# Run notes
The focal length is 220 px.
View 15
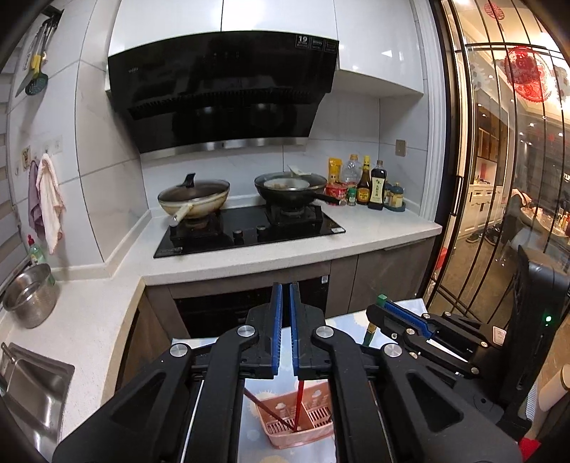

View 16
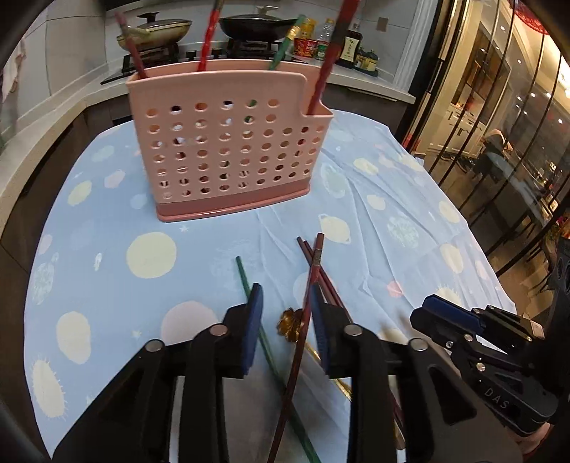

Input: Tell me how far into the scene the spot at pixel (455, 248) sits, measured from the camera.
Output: The spot at pixel (455, 248) sits about 25.8 cm away.
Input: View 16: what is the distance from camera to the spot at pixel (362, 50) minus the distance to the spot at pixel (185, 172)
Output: The gap is 64.7 cm.
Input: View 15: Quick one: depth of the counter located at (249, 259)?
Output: Roughly 70.3 cm.
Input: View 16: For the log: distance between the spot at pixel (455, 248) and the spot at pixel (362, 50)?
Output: They're about 115.3 cm apart.
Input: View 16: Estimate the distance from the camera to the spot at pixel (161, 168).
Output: Around 16.1 cm.
